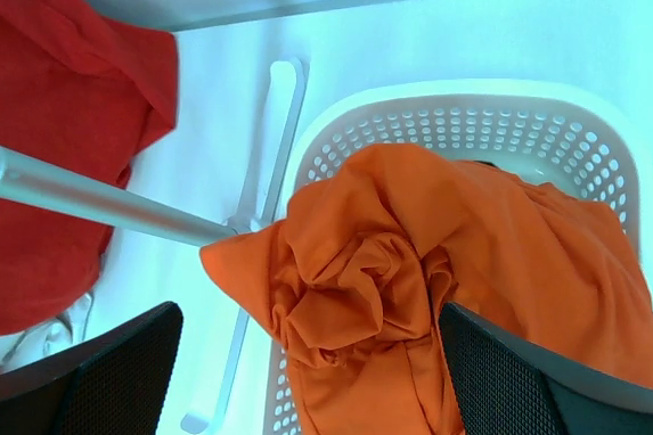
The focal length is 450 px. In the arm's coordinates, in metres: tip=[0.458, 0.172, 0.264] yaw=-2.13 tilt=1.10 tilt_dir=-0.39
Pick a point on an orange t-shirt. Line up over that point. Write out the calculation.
Orange t-shirt: at (401, 310)
Spot straight below the gripper: (394, 322)
Gap right in the picture ≈ 0.005 m
Gap up in the picture ≈ 0.007 m
Picture right, in the arm's axes = (cos(yaw), sin(yaw)) = (cos(-2.13), sin(-2.13)) = (-0.531, -0.848)
Picture up, in the arm's axes = (-sin(yaw), cos(yaw)) = (0.848, -0.531)
Move = gap right × picture right + gap up × picture up = 0.005 × (-0.531, -0.848) + 0.007 × (0.848, -0.531) = (0.003, -0.008) m
Target = tip + move = (0.458, 0.172) + (0.003, -0.008) = (0.461, 0.164) m
Length of the move = √(0.003² + (-0.008)²) = 0.009 m
Already lined up (within 0.02 m)? 0.009 < 0.02, so yes
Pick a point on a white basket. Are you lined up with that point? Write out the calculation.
White basket: at (481, 116)
Spot straight below the gripper: (394, 322)
Gap right in the picture ≈ 0.066 m
Gap up in the picture ≈ 0.147 m
Picture right, in the arm's axes = (cos(yaw), sin(yaw)) = (cos(-2.13), sin(-2.13)) = (-0.531, -0.848)
Picture up, in the arm's axes = (-sin(yaw), cos(yaw)) = (0.848, -0.531)
Move = gap right × picture right + gap up × picture up = 0.066 × (-0.531, -0.848) + 0.147 × (0.848, -0.531) = (0.090, -0.134) m
Target = tip + move = (0.458, 0.172) + (0.090, -0.134) = (0.548, 0.038) m
Length of the move = √(0.090² + (-0.134)²) = 0.161 m
Lined up (within 0.02 m)? 0.161 ≥ 0.02, so no
